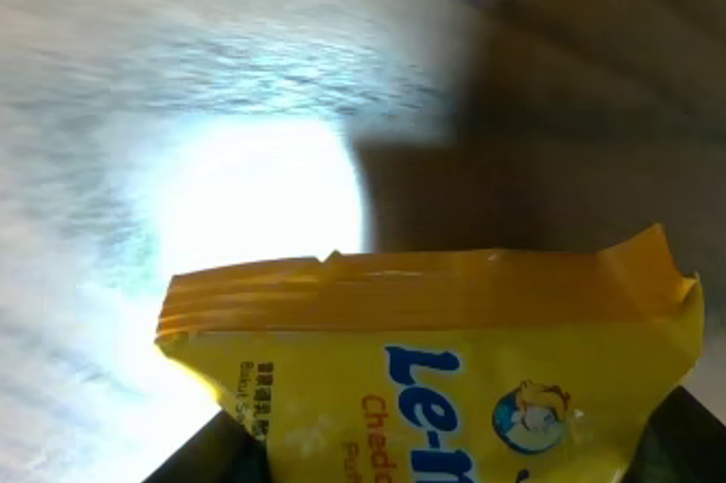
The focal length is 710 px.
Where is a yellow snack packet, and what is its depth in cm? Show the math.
Position in the image: (445, 382)
Opposite edges: (237, 419), (675, 384)
Apparent size = √((675 − 237)² + (419 − 384)²) = 439 px
True size ≈ 4.7 cm
Distance from the camera = focal length × true size ÷ apparent size = 710 × 4.7 ÷ 439 = 7.6 cm
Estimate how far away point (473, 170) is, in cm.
10.3
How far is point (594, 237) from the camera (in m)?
0.104
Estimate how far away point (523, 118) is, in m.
0.100
